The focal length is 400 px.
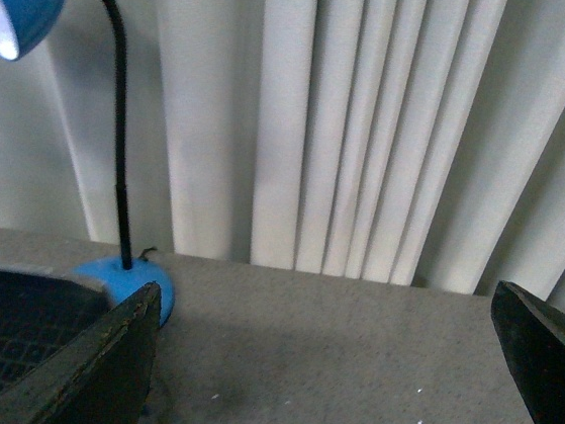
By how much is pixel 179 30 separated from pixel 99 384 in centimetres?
35.8

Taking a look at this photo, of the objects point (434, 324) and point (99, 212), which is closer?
point (434, 324)

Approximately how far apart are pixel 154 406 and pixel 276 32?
0.35m

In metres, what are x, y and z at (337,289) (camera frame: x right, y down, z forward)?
(0.069, 0.099, 0.512)

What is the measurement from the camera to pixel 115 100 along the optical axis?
1.181 feet

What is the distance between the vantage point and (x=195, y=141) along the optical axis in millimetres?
435

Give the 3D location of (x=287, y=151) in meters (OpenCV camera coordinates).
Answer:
(0.005, -0.064, 0.421)

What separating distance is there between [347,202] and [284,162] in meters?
0.09

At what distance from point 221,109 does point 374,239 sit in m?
0.24

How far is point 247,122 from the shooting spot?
45.8cm

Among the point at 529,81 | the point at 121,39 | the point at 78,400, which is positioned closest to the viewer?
the point at 78,400

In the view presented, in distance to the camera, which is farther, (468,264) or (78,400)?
(468,264)

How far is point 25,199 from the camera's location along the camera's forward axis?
22.13 inches

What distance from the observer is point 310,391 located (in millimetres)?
391

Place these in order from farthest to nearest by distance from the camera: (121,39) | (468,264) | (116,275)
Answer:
(468,264) > (116,275) > (121,39)

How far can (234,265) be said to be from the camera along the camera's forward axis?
20.97 inches

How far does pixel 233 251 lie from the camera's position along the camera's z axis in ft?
1.85

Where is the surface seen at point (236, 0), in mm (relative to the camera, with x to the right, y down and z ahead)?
(-43, -195, 367)

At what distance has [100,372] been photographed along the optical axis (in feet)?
0.24

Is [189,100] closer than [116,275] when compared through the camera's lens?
Yes

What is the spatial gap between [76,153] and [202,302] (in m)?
0.23

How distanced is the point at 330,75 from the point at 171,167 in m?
0.21

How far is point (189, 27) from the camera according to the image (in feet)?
1.19
